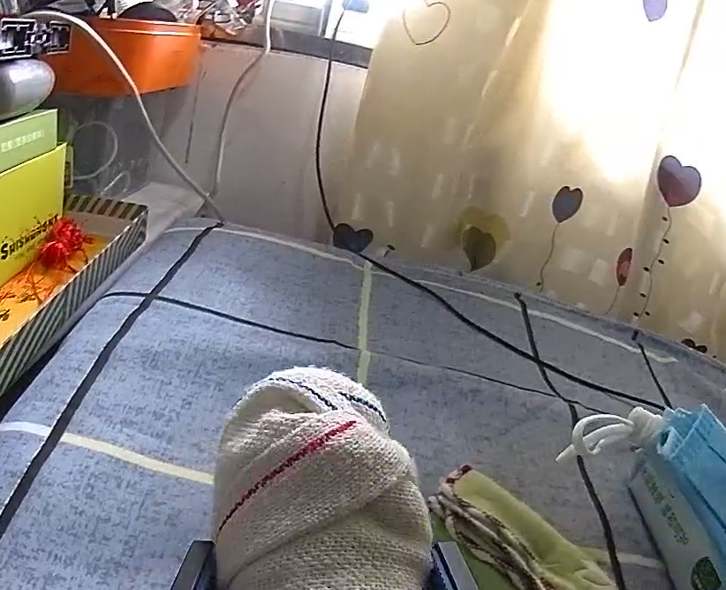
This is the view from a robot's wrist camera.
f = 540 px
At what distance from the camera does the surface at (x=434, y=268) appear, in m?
0.588 m.

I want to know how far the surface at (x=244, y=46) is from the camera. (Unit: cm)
61.0 cm.

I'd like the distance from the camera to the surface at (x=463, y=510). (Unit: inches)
9.4 in.

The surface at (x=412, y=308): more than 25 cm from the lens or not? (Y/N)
Y.

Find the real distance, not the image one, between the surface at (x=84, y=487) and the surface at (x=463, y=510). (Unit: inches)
7.2 in.

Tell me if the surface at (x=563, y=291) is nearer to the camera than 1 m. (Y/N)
Y.

